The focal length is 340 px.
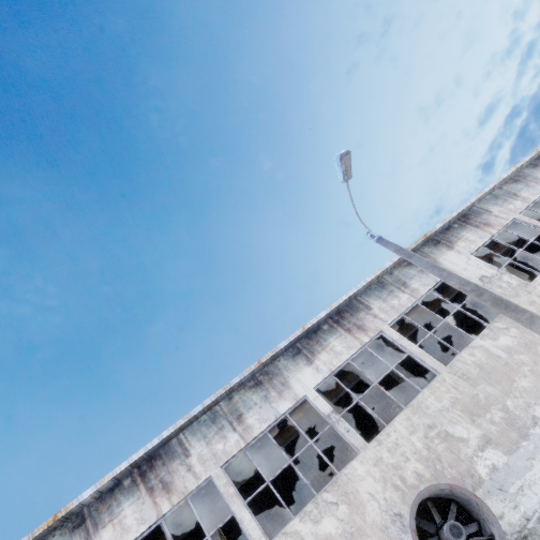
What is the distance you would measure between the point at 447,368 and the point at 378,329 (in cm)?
277

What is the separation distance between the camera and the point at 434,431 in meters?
10.6

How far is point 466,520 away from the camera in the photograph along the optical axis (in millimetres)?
18417

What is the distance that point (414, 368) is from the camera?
1111 inches

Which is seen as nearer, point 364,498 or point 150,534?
point 364,498

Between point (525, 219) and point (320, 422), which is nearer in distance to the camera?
point (525, 219)

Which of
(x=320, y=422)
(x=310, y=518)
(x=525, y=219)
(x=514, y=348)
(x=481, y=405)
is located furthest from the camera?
(x=320, y=422)

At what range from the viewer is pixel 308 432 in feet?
67.6

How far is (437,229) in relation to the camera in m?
16.8

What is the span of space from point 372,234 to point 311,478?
23.1 meters

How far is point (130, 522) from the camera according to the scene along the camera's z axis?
9.95m

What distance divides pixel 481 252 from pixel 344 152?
18.5 metres

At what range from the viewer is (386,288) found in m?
15.1

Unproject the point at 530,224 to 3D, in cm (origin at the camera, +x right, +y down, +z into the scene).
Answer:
(1261, -210, 1678)

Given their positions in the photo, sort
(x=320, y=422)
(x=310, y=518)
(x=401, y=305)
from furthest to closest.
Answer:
1. (x=320, y=422)
2. (x=401, y=305)
3. (x=310, y=518)

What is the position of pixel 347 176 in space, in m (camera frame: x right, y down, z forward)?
(2.34, -2.76, 10.59)

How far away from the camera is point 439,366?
12.1m

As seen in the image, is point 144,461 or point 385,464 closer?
point 385,464

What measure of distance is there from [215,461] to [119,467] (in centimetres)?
315

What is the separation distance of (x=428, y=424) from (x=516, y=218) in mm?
12150

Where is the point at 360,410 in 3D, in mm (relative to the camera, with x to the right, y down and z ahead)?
(6414, 10103, 23629)

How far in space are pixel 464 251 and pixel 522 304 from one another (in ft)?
11.6

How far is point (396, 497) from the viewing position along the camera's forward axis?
31.0 ft
